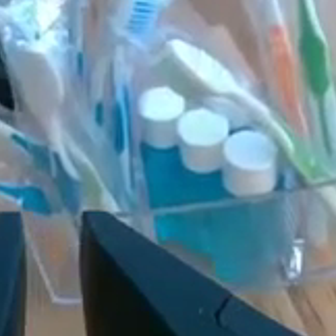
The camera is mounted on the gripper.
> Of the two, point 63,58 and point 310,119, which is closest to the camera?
Of point 63,58 and point 310,119, the camera is closer to point 63,58.
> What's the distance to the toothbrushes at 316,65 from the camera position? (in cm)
Relative to the camera, the toothbrushes at 316,65 sits at a depth of 31.2 cm.
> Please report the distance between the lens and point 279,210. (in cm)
The depth of point 279,210 is 32.7 cm.
